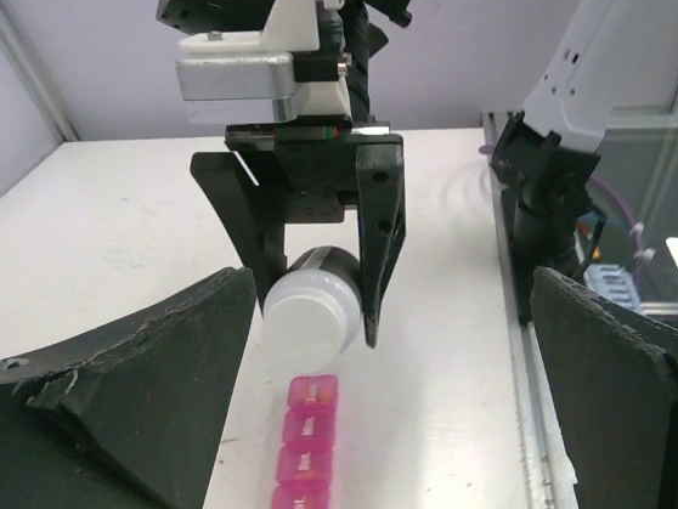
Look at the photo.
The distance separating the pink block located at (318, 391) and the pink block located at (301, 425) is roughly 30 mm.
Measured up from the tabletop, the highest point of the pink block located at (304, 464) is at 23 mm.
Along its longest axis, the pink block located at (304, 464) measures 38 mm.
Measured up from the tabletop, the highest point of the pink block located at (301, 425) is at 23 mm.
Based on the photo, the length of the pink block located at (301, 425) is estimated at 40 mm.
